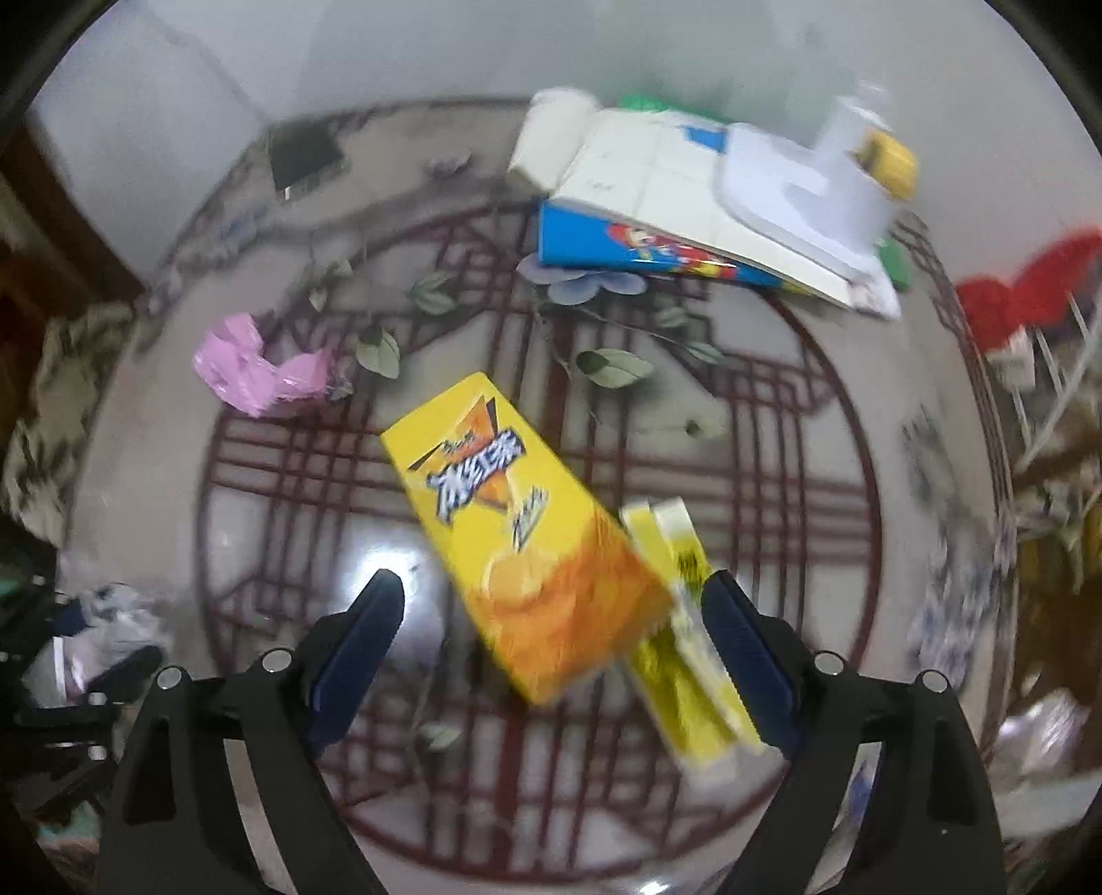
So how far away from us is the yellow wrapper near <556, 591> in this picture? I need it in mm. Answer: 132 mm.
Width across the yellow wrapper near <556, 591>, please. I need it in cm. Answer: 5.6 cm.
